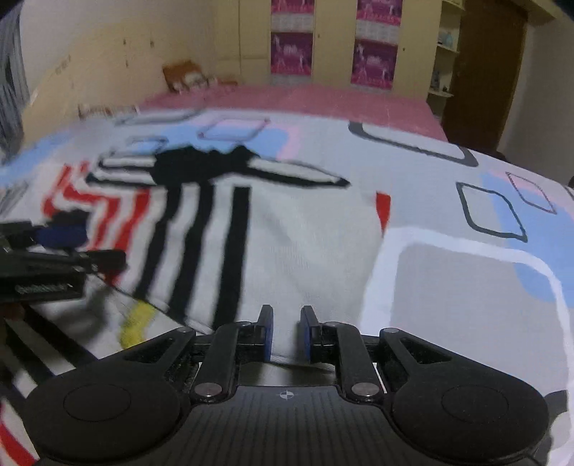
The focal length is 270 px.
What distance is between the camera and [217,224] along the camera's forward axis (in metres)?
0.242

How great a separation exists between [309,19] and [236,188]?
8.006ft

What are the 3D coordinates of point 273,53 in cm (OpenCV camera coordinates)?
(-12.0, -181.0, 201.3)

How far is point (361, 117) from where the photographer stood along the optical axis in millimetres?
1191

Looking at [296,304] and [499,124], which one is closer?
[296,304]

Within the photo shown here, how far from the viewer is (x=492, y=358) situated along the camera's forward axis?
15.0cm

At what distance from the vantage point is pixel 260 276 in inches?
8.01

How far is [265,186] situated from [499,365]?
0.287 m

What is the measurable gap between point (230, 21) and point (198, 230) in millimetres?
2690

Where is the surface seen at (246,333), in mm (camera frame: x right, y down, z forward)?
(-15, 32, 96)

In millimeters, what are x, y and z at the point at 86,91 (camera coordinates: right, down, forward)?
(-1104, -864, 967)

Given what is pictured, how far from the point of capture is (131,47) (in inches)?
44.41

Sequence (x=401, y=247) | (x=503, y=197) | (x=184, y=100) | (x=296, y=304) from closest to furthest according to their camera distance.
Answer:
1. (x=296, y=304)
2. (x=401, y=247)
3. (x=503, y=197)
4. (x=184, y=100)

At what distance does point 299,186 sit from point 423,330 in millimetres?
190

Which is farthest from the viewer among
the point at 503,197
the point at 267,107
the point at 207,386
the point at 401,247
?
the point at 267,107

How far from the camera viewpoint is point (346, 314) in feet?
0.588

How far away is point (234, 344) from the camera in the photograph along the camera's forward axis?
0.082 meters

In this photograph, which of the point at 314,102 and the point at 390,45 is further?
the point at 390,45

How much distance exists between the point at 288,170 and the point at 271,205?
8.2cm

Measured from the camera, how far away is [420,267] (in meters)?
0.220

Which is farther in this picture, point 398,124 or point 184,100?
point 184,100

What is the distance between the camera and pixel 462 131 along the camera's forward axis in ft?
7.831

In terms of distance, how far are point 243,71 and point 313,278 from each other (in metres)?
2.690
